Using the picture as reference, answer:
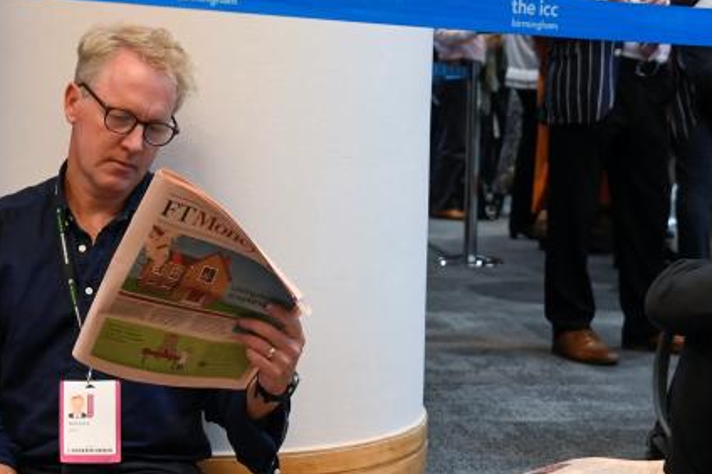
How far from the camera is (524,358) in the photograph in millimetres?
4496

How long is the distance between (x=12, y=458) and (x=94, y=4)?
846 mm

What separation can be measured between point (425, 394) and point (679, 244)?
1.46 metres

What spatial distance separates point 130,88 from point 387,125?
634 millimetres

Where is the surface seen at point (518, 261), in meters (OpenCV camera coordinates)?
(0.82, 0.12, 7.07)

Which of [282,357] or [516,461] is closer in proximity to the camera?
[282,357]

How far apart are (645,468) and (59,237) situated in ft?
4.20

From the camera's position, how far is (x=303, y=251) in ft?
8.75

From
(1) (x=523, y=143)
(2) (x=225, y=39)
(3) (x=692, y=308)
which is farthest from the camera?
(1) (x=523, y=143)

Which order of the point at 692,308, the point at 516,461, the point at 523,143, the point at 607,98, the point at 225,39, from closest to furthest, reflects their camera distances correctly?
1. the point at 692,308
2. the point at 225,39
3. the point at 516,461
4. the point at 607,98
5. the point at 523,143

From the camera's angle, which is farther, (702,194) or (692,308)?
(702,194)

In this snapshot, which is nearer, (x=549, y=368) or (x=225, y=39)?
(x=225, y=39)

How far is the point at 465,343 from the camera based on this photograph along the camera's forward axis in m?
4.73

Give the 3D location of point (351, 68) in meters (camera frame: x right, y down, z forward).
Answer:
(-0.01, -0.32, 2.66)

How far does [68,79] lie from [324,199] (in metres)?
0.53

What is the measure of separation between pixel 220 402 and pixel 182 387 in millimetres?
188

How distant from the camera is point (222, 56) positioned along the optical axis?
2564mm

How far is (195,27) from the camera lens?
2.55 metres

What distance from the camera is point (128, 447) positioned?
2.30m

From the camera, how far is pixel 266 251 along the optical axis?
2663 millimetres

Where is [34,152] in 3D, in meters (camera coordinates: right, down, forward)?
(-0.61, -0.16, 2.67)

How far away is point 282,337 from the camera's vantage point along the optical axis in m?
2.16

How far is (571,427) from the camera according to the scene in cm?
359
